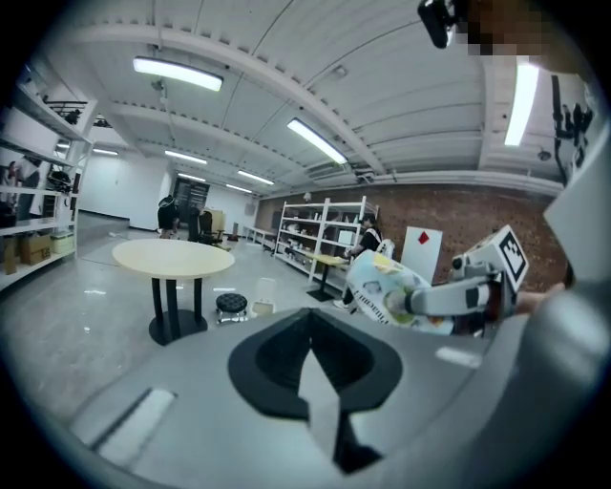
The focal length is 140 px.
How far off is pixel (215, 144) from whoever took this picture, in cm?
274.5 centimetres
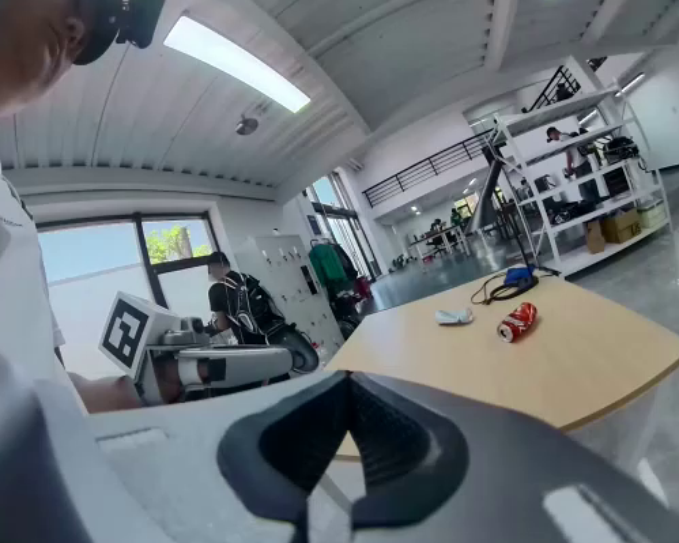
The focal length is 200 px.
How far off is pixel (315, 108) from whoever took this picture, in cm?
183.5 centimetres
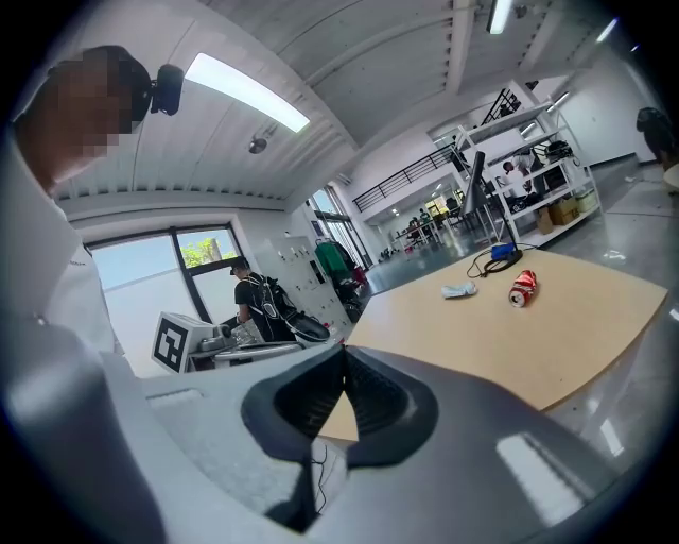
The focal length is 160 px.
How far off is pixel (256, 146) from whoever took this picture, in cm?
117.5 centimetres
